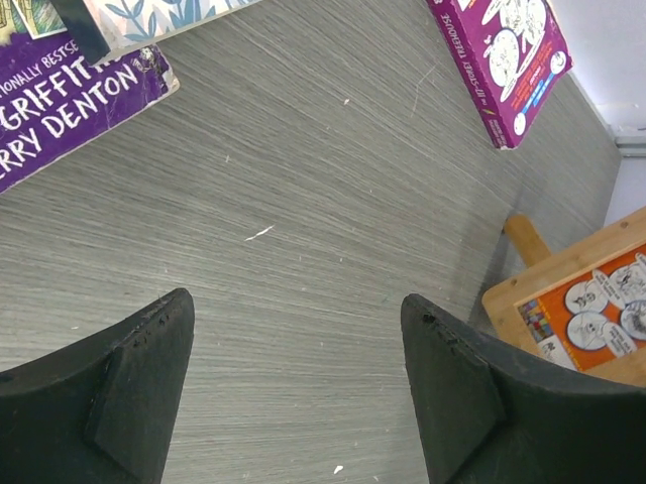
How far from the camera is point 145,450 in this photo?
100 mm

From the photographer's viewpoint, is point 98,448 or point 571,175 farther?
point 571,175

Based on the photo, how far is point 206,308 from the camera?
0.928ft

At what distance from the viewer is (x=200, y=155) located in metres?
0.264

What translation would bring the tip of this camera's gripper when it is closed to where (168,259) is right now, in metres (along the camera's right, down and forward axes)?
(-0.085, -0.008, 0.111)

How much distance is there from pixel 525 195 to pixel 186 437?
0.476 m

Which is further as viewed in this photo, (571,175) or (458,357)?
(571,175)

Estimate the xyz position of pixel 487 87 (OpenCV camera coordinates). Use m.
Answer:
(0.156, -0.148, 0.424)

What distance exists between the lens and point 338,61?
0.325 m

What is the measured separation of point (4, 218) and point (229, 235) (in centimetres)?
12.5

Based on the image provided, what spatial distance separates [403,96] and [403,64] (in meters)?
0.026

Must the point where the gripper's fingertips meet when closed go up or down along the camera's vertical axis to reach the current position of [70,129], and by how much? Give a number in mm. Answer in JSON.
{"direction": "up", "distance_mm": 70}

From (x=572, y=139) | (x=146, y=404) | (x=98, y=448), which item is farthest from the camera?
(x=572, y=139)

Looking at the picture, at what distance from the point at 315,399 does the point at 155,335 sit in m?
0.283

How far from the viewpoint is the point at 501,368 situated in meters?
0.079

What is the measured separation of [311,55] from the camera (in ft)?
1.009

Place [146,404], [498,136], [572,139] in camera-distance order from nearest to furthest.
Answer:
[146,404] → [498,136] → [572,139]

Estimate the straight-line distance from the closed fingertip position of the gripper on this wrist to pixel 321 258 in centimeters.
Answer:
19.6

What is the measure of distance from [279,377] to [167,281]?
12.4 cm

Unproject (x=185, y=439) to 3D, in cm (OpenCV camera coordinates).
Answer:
(-9.3, 13.3, 28.7)

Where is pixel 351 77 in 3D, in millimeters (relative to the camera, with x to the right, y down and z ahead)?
(22, -126, 335)

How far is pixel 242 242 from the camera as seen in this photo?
294mm

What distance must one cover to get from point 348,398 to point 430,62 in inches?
12.26

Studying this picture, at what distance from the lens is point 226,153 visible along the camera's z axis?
0.904 ft

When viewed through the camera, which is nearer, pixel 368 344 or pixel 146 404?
pixel 146 404

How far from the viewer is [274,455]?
34.3cm

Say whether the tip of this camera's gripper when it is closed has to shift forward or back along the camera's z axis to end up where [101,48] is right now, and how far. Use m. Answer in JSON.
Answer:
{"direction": "forward", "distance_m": 0.022}
